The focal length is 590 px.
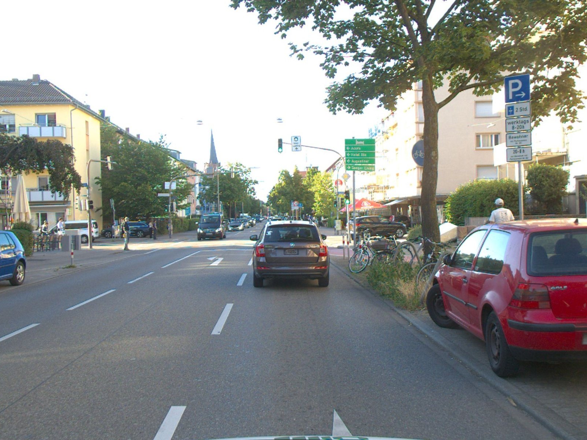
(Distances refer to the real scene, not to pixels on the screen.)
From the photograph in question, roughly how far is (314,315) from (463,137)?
4732 centimetres

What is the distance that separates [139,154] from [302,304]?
53380 millimetres

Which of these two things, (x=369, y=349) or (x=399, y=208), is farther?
(x=399, y=208)

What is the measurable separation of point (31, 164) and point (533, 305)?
25768 millimetres

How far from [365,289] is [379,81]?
13.9 ft

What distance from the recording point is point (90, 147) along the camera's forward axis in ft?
197

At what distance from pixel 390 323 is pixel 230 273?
8.47m

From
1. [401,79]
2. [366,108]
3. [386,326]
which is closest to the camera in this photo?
[386,326]

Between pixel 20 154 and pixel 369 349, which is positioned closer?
pixel 369 349

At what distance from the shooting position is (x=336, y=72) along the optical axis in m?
11.6

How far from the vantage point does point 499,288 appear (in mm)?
5722

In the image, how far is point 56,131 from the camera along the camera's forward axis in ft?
175

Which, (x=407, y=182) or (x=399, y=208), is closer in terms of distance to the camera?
(x=407, y=182)

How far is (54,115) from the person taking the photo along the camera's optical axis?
54.7 meters

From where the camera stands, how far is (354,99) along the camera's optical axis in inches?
561

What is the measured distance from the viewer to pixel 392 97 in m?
11.8

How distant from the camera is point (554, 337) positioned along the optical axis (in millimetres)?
5092

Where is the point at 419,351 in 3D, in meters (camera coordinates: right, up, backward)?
(1.46, -1.46, -6.90)

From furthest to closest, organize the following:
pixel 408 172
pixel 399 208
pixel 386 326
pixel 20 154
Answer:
1. pixel 399 208
2. pixel 408 172
3. pixel 20 154
4. pixel 386 326

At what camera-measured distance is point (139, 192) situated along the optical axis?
58301 mm

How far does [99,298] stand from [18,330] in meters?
3.44

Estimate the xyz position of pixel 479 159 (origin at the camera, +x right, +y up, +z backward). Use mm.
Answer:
(16756, 5222, -53532)

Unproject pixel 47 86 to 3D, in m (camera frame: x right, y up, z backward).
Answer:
(-23.97, 12.39, -57.52)
